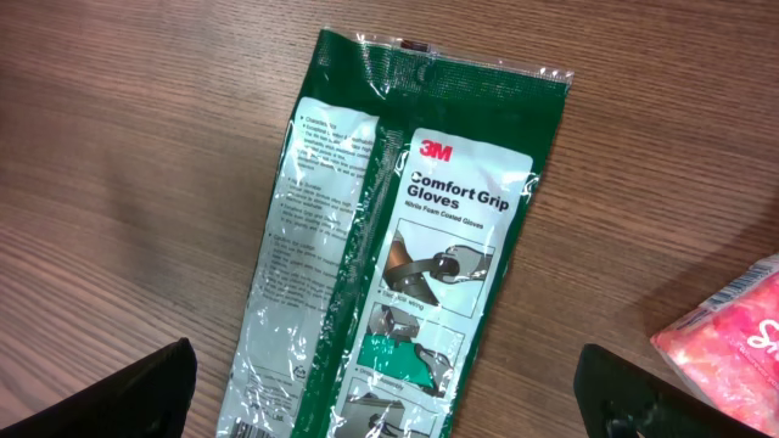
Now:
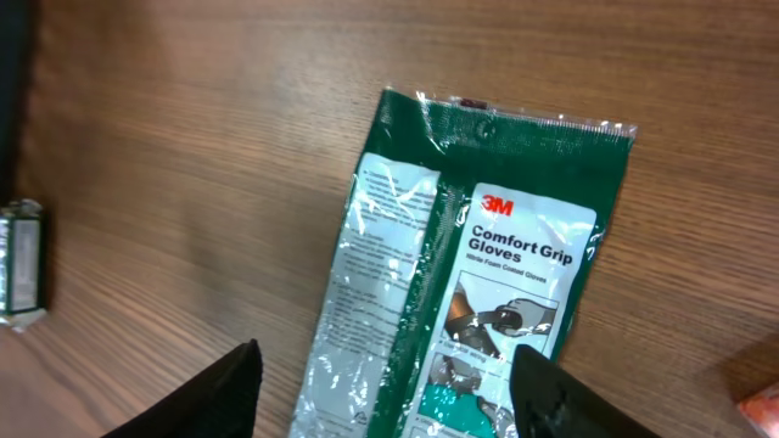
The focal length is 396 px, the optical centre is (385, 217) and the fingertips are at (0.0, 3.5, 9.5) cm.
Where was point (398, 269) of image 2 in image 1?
[336, 219]
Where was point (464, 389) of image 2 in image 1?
[402, 338]
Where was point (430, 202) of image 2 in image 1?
[368, 148]
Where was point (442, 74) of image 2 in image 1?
[383, 14]
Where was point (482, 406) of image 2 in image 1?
[420, 354]
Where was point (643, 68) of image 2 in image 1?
[581, 13]
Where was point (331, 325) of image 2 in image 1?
[268, 279]
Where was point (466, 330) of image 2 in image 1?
[404, 279]
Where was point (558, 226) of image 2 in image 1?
[495, 172]
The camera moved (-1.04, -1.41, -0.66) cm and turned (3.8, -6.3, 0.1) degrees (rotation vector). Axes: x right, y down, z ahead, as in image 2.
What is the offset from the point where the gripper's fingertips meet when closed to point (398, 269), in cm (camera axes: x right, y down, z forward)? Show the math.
Same point in image 1: (336, 219)
Lens distortion: small
Without the rotation = (336, 219) rotated by (-3.8, 6.3, -0.1) degrees = (380, 245)
Disparity in y = 245 - 269 = -24 px
Pixels from centre = 245 - 217 = 28 px
Depth = (focal length * move down - pixels from centre * move ahead) / disparity = (396 * (-1.41) - 28 * (-0.66)) / (-24) = (-558.36 - (-18.48)) / (-24) = -539.88 / (-24) = 22.5 cm
Right of the camera = (x - centre x) * depth / focal length = (398 - 385) * 22.5 / 396 = 0.7 cm
Down from the camera = (y - centre y) * depth / focal length = (269 - 217) * 22.5 / 396 = 3.0 cm
Offset = (right, down, depth) - fingertips = (0.7, 3.0, 22.5) - (0.0, 3.5, 9.5) = (0.7, -0.5, 13.0) cm
Between the fingers? no
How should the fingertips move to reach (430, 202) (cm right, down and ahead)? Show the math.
Same point in image 1: (368, 148)
Lens distortion: small
Without the rotation = (368, 148) rotated by (-3.8, 6.3, -0.1) degrees = (411, 175)
Disparity in y = 175 - 202 = -27 px
Pixels from centre = 175 - 217 = -42 px
Depth = (focal length * move down - pixels from centre * move ahead) / disparity = (396 * (-1.41) - (-42) * (-0.66)) / (-27) = (-558.36 - 27.72) / (-27) = -586.08 / (-27) = 21.7 cm
Right of the camera = (x - centre x) * depth / focal length = (430 - 385) * 21.7 / 396 = 2.5 cm
Down from the camera = (y - centre y) * depth / focal length = (202 - 217) * 21.7 / 396 = -0.8 cm
Offset = (right, down, depth) - fingertips = (2.5, -0.8, 21.7) - (0.0, 3.5, 9.5) = (2.5, -4.3, 12.2) cm
Between the fingers? no
